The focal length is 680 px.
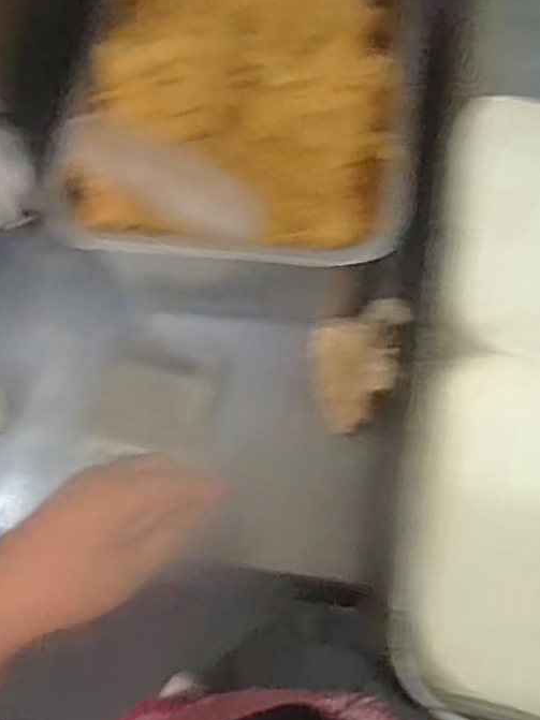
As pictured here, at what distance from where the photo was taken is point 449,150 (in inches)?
19.15

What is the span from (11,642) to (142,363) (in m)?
0.30

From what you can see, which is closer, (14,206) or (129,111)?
(129,111)

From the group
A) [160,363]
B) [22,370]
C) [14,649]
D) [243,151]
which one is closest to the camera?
[14,649]

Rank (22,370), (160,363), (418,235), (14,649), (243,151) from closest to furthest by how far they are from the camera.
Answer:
(14,649), (418,235), (243,151), (160,363), (22,370)

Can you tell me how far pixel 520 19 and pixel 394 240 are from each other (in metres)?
0.23

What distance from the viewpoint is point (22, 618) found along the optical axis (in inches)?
13.31

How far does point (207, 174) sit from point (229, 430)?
0.720 feet

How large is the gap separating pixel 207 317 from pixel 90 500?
266mm

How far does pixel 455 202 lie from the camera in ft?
1.56

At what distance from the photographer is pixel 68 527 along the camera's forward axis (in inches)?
14.03

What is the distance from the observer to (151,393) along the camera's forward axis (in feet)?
1.99

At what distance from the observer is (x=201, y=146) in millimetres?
542

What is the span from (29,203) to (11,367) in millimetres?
219

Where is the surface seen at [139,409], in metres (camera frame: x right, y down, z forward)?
(-0.116, 0.044, 0.604)

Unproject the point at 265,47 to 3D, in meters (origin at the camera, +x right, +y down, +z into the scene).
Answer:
(-0.004, -0.256, 0.563)

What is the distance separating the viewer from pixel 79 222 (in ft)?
1.62

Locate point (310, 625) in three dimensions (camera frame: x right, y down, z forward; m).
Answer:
(0.036, 0.236, 0.606)

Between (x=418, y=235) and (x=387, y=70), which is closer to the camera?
(x=418, y=235)

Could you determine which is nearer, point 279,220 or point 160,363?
point 279,220

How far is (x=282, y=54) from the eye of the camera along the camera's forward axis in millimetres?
564

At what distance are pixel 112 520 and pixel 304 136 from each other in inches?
13.83

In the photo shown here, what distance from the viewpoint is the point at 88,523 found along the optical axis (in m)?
0.36
